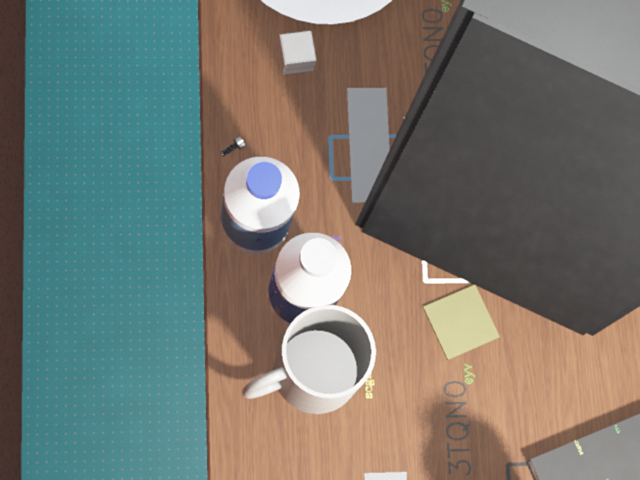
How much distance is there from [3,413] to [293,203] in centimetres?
82.2

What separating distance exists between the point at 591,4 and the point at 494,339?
0.53m

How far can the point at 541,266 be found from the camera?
1233mm

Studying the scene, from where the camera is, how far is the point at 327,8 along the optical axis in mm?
1406

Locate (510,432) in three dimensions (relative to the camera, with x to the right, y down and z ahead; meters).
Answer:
(0.174, 0.176, 1.336)

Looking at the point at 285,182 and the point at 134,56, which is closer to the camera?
the point at 285,182

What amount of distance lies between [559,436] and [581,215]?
0.32 metres

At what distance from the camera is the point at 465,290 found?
1.36 meters

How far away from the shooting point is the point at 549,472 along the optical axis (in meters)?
1.31

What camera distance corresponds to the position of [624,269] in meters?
1.15

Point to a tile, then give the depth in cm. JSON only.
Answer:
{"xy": [461, 322], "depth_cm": 135.3}

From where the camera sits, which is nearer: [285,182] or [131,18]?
[285,182]

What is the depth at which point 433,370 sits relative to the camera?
1.34 m

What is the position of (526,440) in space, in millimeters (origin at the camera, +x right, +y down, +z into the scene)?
(189, 183, 1336)

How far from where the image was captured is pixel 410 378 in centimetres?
133.9

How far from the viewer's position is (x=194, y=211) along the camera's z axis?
7.498 feet

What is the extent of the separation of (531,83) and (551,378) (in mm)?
499

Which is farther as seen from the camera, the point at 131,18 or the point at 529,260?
the point at 131,18
